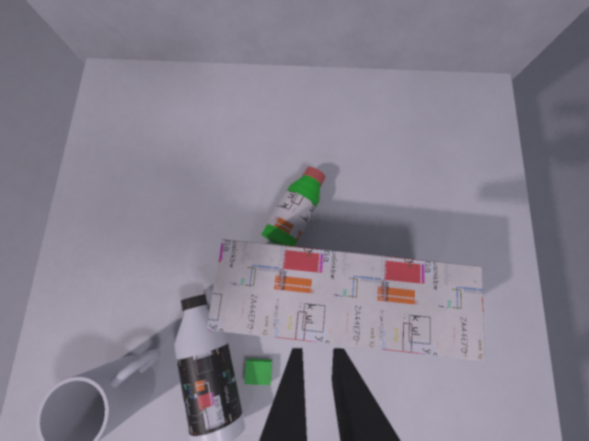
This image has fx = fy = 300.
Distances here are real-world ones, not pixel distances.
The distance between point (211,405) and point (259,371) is 0.07 m.
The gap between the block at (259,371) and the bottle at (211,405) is 0.01 m.
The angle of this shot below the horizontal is 77°.
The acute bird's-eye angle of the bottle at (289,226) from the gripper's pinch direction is 62°.
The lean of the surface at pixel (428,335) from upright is 90°.
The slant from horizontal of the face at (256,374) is 0°.
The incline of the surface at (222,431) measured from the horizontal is 26°.
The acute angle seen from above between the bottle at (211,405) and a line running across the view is 75°.
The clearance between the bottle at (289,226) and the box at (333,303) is 0.01 m.
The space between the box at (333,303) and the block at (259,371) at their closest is 0.05 m.
